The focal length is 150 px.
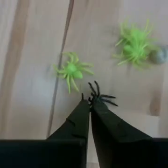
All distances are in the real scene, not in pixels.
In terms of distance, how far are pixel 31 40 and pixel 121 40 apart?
2.94 inches

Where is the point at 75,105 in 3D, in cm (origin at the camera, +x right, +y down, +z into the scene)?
(-0.7, 1.7, 12.1)

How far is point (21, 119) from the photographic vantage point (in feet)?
0.39

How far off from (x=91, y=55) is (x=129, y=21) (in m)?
0.04

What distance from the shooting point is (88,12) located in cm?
12.7

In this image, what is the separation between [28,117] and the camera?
118mm

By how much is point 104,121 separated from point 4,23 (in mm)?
113

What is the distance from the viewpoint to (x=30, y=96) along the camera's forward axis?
0.12 m

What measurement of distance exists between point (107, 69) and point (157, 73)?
0.04m

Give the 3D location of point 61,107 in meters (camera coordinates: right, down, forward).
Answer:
(-0.018, 0.019, 0.120)

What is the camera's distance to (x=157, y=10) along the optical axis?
0.429ft

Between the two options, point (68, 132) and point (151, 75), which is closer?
point (68, 132)

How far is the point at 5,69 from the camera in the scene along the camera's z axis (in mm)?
119

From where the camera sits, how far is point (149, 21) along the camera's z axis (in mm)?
130

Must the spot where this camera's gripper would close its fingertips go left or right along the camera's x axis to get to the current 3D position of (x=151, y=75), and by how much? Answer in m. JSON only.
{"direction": "right", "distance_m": 0.049}

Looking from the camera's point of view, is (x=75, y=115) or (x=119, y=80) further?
(x=119, y=80)

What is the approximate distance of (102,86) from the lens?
123 mm

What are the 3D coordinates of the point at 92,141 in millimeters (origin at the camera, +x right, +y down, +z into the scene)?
(6, 45, 120)

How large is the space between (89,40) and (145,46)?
0.05 metres

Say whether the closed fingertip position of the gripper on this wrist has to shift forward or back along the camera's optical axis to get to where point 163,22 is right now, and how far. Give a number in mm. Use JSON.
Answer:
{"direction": "forward", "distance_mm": 21}

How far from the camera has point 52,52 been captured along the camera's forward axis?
12.3 centimetres

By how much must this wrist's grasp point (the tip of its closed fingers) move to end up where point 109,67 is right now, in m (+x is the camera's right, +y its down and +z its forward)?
(0.015, -0.031, 0.015)

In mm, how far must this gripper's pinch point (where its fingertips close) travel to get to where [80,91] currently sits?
19

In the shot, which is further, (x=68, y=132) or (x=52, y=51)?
(x=52, y=51)

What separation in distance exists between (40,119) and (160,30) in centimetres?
12.4
